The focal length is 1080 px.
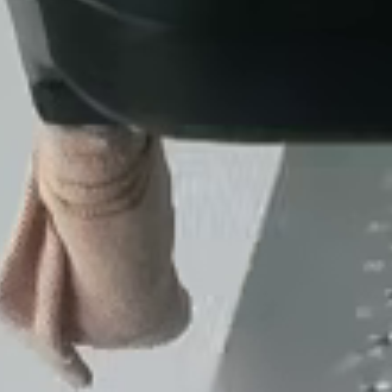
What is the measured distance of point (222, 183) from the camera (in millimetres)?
461

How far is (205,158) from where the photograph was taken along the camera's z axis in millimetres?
469

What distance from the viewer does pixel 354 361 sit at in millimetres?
405

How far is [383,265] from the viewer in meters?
0.421

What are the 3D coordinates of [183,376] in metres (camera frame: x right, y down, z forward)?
(-0.005, 0.071, 0.423)

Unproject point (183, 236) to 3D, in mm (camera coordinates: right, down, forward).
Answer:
(-5, 17, 454)

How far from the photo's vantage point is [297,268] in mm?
429

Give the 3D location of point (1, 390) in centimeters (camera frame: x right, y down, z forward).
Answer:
(-7.9, 7.9, 44.2)

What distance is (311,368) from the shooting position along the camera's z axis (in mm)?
409

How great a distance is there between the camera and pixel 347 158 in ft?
1.467

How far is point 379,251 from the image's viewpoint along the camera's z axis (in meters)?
0.424

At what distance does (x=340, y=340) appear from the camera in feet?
1.348
